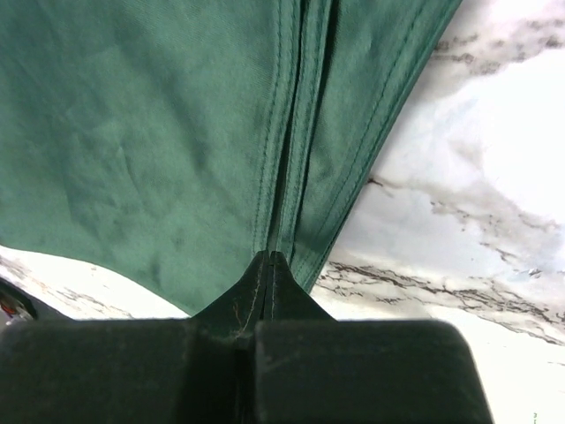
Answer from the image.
Prompt: Is the marble at (452, 238) inside 5.6 centimeters of the manipulator's finger tips?
Response: No

